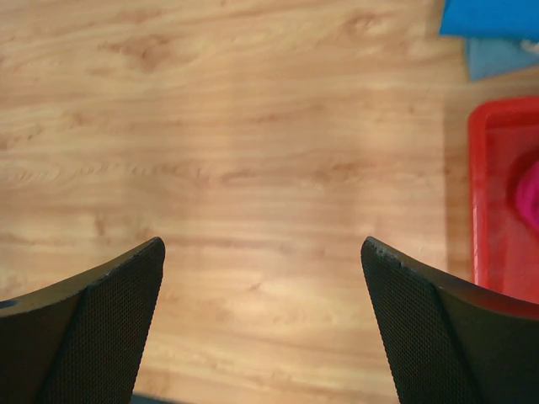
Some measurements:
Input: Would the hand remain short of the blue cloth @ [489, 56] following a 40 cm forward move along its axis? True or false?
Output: false
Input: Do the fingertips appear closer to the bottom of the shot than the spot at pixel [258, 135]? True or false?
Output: True.
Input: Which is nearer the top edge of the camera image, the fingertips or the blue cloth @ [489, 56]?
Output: The blue cloth @ [489, 56] is closer to the top edge than the fingertips.
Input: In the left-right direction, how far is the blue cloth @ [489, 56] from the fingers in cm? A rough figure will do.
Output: It's 24 cm to the right.
